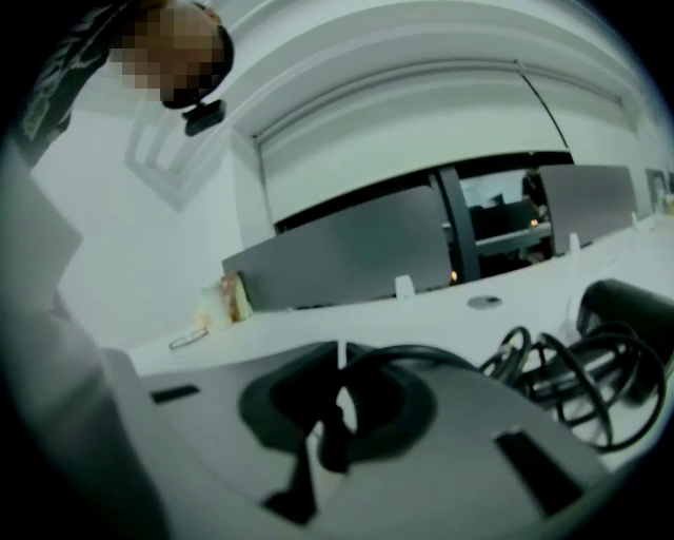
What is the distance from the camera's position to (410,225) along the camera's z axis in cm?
34.6

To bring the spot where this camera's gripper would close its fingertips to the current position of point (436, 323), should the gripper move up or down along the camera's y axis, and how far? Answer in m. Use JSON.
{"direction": "down", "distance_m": 0.043}

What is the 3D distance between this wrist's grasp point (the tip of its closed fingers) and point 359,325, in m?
0.216

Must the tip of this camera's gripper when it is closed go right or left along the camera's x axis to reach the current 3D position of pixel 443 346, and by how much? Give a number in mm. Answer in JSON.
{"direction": "right", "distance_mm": 144}

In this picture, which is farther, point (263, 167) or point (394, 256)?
point (263, 167)

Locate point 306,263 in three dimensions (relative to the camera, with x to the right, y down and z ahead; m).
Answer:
(-0.097, -0.007, 0.452)

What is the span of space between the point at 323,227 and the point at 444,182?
1.847ft

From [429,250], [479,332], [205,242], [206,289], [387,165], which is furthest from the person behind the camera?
[205,242]

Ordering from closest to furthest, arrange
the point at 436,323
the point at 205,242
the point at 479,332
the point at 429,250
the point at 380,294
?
the point at 479,332 → the point at 436,323 → the point at 429,250 → the point at 380,294 → the point at 205,242

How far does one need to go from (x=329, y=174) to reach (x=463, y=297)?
28.39 inches

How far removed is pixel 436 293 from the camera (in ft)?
1.137

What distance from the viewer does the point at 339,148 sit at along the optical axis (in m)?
0.658

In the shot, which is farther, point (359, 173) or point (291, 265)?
point (359, 173)

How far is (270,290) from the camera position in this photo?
1.708ft

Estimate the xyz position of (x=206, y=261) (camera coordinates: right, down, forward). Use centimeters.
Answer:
(-82.1, -2.7, 80.7)

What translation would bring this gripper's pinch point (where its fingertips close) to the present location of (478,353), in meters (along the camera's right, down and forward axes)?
(0.169, 0.051, 0.030)

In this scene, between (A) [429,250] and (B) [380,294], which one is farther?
(B) [380,294]

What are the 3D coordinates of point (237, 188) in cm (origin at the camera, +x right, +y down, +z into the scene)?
(-51.7, -38.8, 66.9)

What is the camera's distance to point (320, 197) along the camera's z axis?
0.724 meters

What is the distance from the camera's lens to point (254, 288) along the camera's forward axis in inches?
21.57

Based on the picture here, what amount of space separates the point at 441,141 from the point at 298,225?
0.841 metres

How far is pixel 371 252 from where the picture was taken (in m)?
0.386

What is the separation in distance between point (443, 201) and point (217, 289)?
954mm

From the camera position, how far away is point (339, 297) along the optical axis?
0.433 m

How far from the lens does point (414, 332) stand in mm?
229

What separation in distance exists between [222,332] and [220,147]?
1016mm

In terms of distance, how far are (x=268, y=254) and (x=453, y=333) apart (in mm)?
525
